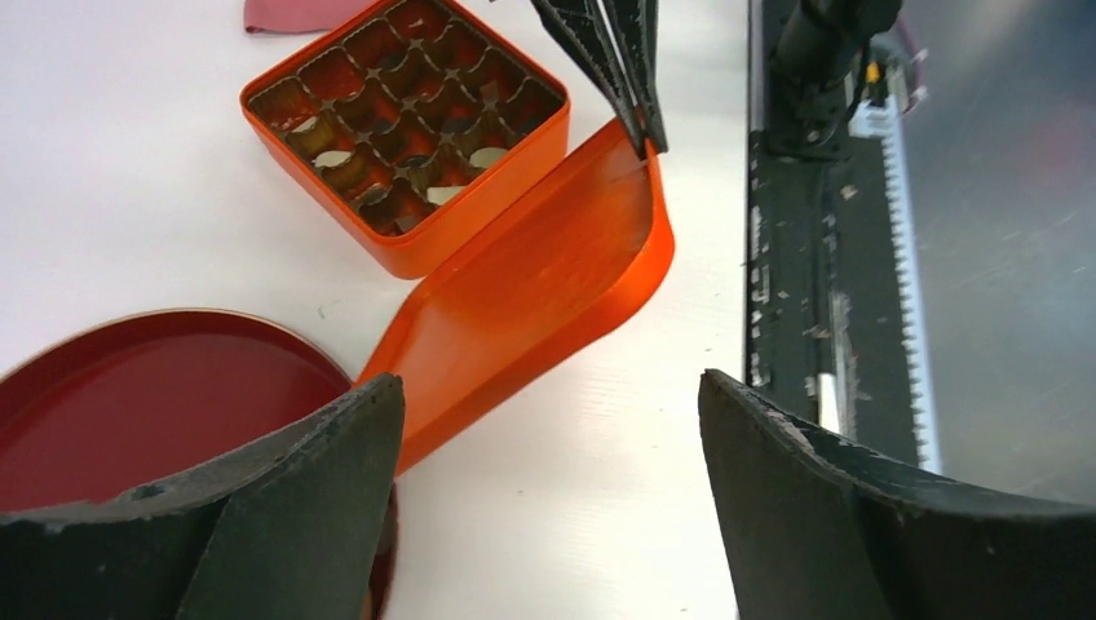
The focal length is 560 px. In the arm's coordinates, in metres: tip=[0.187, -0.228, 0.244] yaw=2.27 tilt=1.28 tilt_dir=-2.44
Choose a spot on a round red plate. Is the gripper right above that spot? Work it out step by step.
Round red plate: at (169, 386)
Going straight down, the gripper lands at: (549, 381)
Gap right in the image ≈ -0.264 m
Gap up in the image ≈ 0.060 m
Image right, in the arm's axes = (cos(yaw), sin(yaw)) = (cos(2.27), sin(2.27)) = (-0.644, 0.765)
Image up, in the arm's axes = (-sin(yaw), cos(yaw)) = (-0.765, -0.644)
Move = gap right * image right + gap up * image up = -0.264 * (-0.644, 0.765) + 0.060 * (-0.765, -0.644) = (0.124, -0.241) m
Target = tip + move = (0.187, -0.228) + (0.124, -0.241) = (0.311, -0.469) m
Length of the move = sqrt(0.124^2 + (-0.241)^2) = 0.271 m
Lined up (within 0.02 m)? 0.271 >= 0.02, so no
